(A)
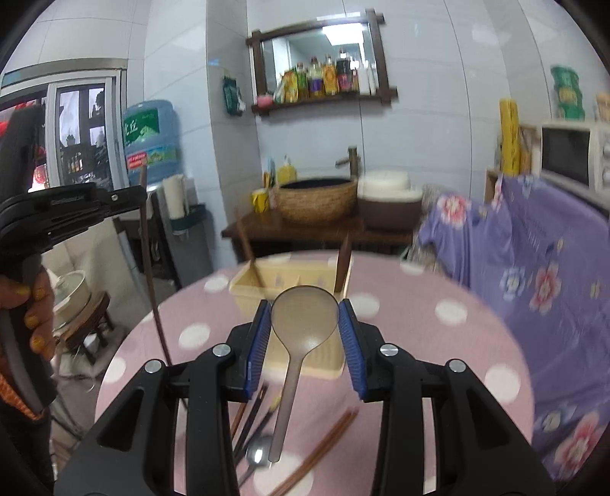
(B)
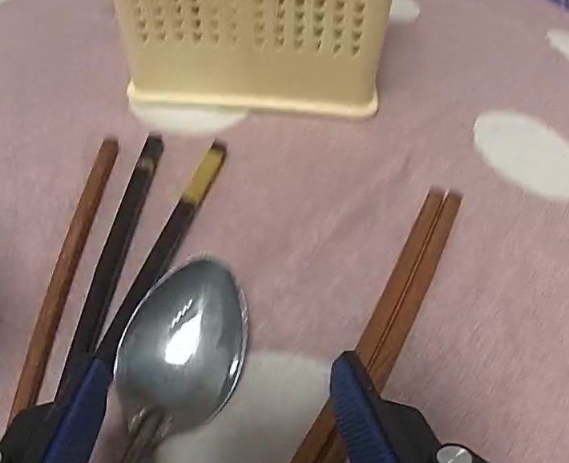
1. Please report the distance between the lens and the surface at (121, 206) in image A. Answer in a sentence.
As far as I can tell, the surface at (121, 206) in image A is 15.2 cm from the camera.
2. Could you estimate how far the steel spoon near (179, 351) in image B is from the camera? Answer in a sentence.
The camera sees the steel spoon near (179, 351) in image B at a depth of 13.3 cm.
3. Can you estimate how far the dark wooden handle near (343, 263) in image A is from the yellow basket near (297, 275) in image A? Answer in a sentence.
The distance separating the yellow basket near (297, 275) in image A and the dark wooden handle near (343, 263) in image A is roughly 7.1 cm.
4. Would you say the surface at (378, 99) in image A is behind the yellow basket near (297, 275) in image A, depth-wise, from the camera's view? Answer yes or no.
yes
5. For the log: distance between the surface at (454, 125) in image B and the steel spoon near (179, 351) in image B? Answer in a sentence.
Between the surface at (454, 125) in image B and the steel spoon near (179, 351) in image B, the distance is 18.9 cm.
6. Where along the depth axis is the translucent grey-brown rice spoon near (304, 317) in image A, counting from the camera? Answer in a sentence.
The distance between the lens and the translucent grey-brown rice spoon near (304, 317) in image A is 12.9 cm.
